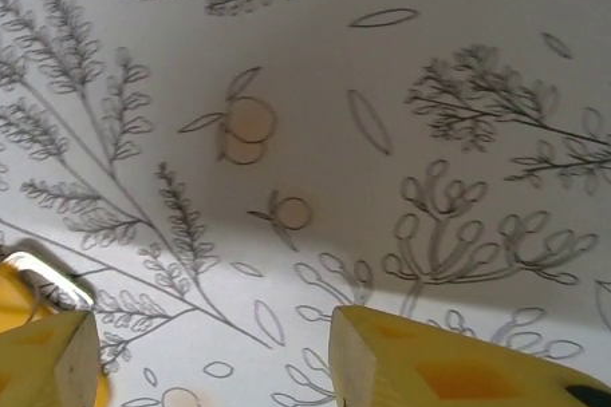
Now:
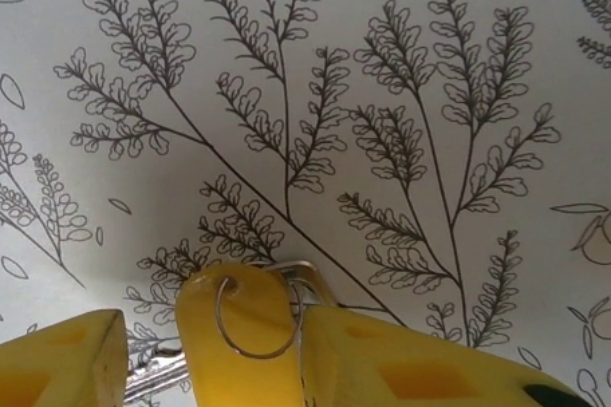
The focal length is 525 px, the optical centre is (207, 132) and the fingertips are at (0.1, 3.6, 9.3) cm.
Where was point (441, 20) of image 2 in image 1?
[8, 20]
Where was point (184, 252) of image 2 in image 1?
out of view
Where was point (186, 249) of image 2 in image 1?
out of view
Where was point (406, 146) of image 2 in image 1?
[43, 127]
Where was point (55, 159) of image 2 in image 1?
out of view
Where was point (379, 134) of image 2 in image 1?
[19, 126]
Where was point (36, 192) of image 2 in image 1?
out of view
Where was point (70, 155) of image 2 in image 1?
out of view
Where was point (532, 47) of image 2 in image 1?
[83, 9]
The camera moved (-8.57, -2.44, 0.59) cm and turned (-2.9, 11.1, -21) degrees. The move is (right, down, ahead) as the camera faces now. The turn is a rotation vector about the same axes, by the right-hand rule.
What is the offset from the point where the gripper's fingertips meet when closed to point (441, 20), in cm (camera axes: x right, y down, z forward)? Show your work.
Match in image 1: (8, 20)
Lens distortion: small
Corrected for the turn = (8, 20) rotated by (2.9, -11.1, 21) degrees = (-54, -110)
Disparity in x = -54 - 441 = -495 px
Pixels from centre = -54 - 207 = -261 px
Depth = (focal length * move right - pixels from centre * move ahead) / disparity = (525 * (-8.57) - (-261) * 0.59) / (-495) = (-4499.25 - (-153.99)) / (-495) = -4345.26 / (-495) = 8.8 cm
Right of the camera = (x - centre x) * depth / focal length = (441 - 207) * 8.8 / 525 = 3.9 cm
Down from the camera = (y - centre y) * depth / focal length = (20 - 132) * 8.8 / 525 = -1.9 cm
Offset = (right, down, depth) - fingertips = (3.9, -1.9, 8.8) - (0.1, 3.6, 9.3) = (3.8, -5.5, -0.5) cm
Between the fingers? no
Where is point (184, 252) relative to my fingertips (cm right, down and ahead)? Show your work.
Match in image 1: out of view, so can't triangulate
Depth by eye ≈ 10.3 cm
Right of the camera = (x - centre x) * depth / focal length = (184 - 207) * 10.3 / 525 = -0.5 cm
Down from the camera = (y - centre y) * depth / focal length = (252 - 132) * 10.3 / 525 = 2.4 cm
Offset = (right, down, depth) - fingertips = (-0.5, 2.4, 10.3) - (0.1, 3.6, 9.3) = (-0.6, -1.2, 1.0) cm
Between the fingers? maybe
